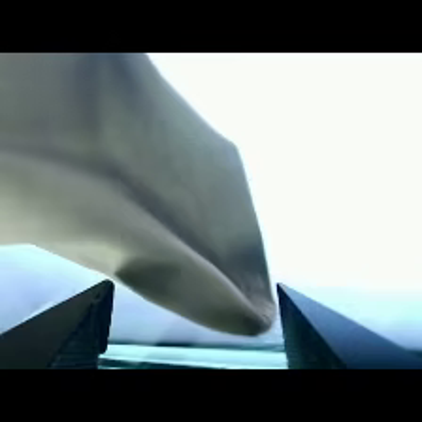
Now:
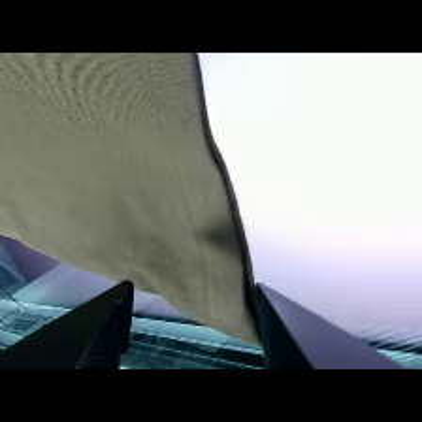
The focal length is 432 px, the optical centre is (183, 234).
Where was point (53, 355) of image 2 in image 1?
on the gripper
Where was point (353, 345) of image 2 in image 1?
on the gripper
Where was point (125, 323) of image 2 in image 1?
on the gripper
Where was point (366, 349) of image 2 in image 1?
on the gripper
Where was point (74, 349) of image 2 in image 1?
on the gripper
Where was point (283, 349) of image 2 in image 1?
on the gripper
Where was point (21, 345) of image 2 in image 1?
on the gripper
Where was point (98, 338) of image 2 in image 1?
on the gripper
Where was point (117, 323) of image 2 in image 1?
on the gripper
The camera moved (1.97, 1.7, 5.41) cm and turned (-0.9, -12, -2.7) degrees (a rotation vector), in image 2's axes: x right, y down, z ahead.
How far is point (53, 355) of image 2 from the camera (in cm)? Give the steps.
In image 1: it moves with the camera, so can't triangulate
Estimated depth ≈ 10.4 cm
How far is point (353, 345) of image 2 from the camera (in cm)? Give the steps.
In image 1: it moves with the camera, so can't triangulate
Estimated depth ≈ 11.1 cm
